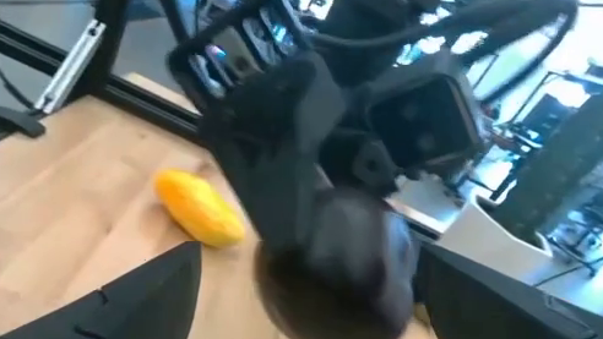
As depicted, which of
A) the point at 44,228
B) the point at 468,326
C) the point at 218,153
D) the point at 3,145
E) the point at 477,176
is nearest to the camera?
the point at 468,326

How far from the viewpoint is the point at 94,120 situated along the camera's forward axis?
20.83 inches

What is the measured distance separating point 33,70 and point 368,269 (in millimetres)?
647

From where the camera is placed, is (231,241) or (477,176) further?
(477,176)

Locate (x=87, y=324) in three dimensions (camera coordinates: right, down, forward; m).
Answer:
(-0.033, 0.024, 0.059)

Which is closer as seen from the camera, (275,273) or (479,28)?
(275,273)

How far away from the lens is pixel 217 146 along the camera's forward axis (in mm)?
158

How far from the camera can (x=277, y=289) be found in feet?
0.408

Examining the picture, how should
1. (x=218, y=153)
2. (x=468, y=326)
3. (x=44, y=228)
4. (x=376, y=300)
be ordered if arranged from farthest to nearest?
(x=44, y=228) > (x=218, y=153) > (x=376, y=300) > (x=468, y=326)

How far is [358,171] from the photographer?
204mm

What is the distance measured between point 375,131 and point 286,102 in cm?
6.7

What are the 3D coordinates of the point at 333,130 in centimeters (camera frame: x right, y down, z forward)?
(1.6, -1.9, 20.2)

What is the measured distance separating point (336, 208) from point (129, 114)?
0.548 m

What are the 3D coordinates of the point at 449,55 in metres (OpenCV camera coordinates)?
(0.070, -0.054, 0.195)

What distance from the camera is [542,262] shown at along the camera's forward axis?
56.7cm

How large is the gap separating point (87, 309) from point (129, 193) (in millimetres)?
399

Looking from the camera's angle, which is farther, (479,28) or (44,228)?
(44,228)

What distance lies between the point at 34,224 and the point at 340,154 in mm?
288

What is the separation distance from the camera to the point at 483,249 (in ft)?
1.866

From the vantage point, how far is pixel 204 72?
0.580 feet

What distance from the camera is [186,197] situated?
1.362 feet

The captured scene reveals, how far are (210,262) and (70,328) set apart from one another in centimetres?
35.9

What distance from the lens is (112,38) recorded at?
1.829 feet
